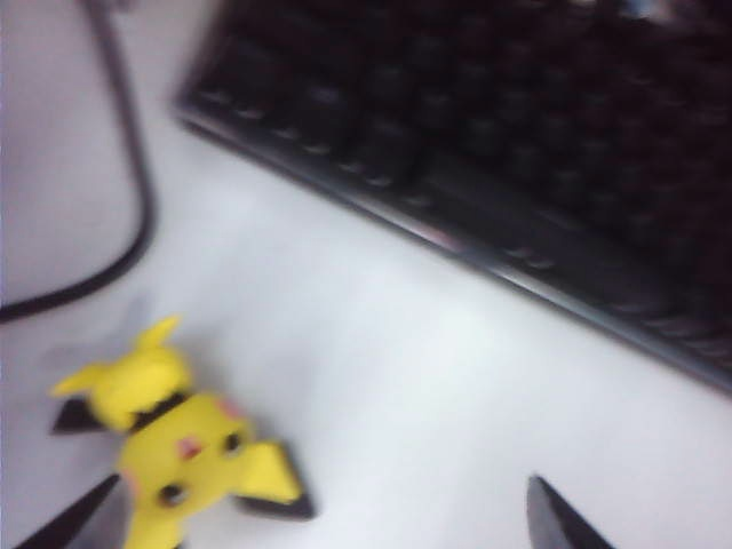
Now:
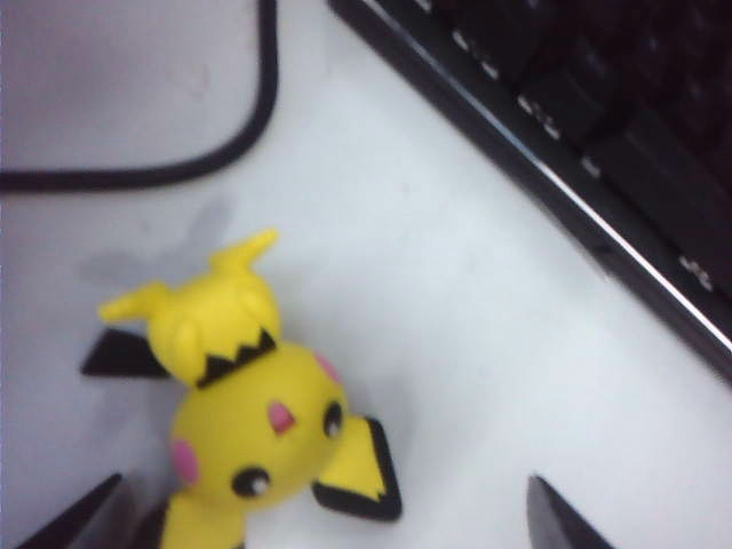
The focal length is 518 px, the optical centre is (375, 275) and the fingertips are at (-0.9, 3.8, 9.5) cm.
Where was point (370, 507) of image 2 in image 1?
[284, 510]
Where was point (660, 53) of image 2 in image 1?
[442, 106]
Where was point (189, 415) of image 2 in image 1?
[124, 454]
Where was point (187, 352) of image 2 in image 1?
[115, 411]
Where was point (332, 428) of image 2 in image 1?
[230, 451]
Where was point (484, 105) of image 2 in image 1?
[315, 177]
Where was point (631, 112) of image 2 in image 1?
[428, 157]
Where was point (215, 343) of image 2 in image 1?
[134, 402]
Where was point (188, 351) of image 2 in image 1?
[116, 411]
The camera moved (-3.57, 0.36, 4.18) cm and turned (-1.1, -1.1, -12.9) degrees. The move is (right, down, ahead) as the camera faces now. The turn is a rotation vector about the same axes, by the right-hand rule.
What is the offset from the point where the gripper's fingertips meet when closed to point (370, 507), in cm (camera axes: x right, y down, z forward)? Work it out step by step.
Same point in image 1: (284, 510)
Lens distortion: small
Without the rotation = (284, 510) rotated by (1.1, 1.1, 12.9) degrees = (246, 473)
Shift in x = 246 - 370 = -124 px
Pixels from centre = 246 - 375 = -129 px
Depth = (focal length × move right - pixels from centre × move ahead) / shift = (518 × (-3.57) - (-129) × 4.18) / (-124) = (-1849.26 - (-539.22)) / (-124) = -1310.04 / (-124) = 10.6 cm
Right of the camera = (x - centre x) × depth / focal length = (370 - 375) × 10.6 / 518 = -0.1 cm
Down from the camera = (y - centre y) × depth / focal length = (507 - 275) × 10.6 / 518 = 4.7 cm
Offset = (right, down, depth) - fingertips = (-0.1, 4.7, 10.6) - (-0.9, 3.8, 9.5) = (0.8, 0.9, 1.1) cm
Between the fingers? maybe
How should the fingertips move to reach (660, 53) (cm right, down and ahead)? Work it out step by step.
Same point in image 1: (442, 106)
Lens distortion: small
Without the rotation = (442, 106) rotated by (1.1, 1.1, 12.9) degrees = (490, 115)
Shift in x = 490 - 660 = -170 px
Pixels from centre = 490 - 375 = 115 px
Depth = (focal length × move right - pixels from centre × move ahead) / shift = (518 × (-3.57) - 115 × 4.18) / (-170) = (-1849.26 - 480.7) / (-170) = -2329.96 / (-170) = 13.7 cm
Right of the camera = (x - centre x) × depth / focal length = (660 - 375) × 13.7 / 518 = 7.5 cm
Down from the camera = (y - centre y) × depth / focal length = (53 - 275) × 13.7 / 518 = -5.9 cm
Offset = (right, down, depth) - fingertips = (7.5, -5.9, 13.7) - (-0.9, 3.8, 9.5) = (8.4, -9.7, 4.2) cm
Between the fingers? no
